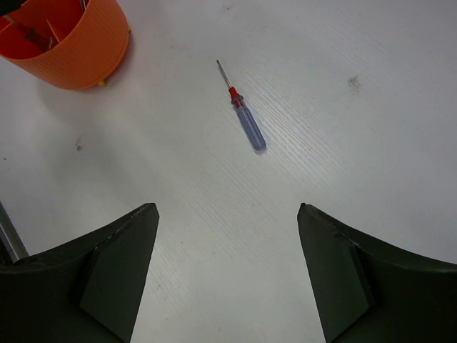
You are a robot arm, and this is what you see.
Operator: Assuming the fingertips can cover 100 mm in a straight line, is the round orange plastic tub at (93, 37) too far for them to reach? Format: JSON
Robot: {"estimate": true}
Operator: Hey, how would you shift the screwdriver at (251, 128) so it ends up where the round orange plastic tub at (93, 37) is? Use the camera's left/right, up/down and forward/back. [mm] Use signs: + is right and up and forward. Format: JSON
Robot: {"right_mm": -181, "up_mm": 105, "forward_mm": 0}
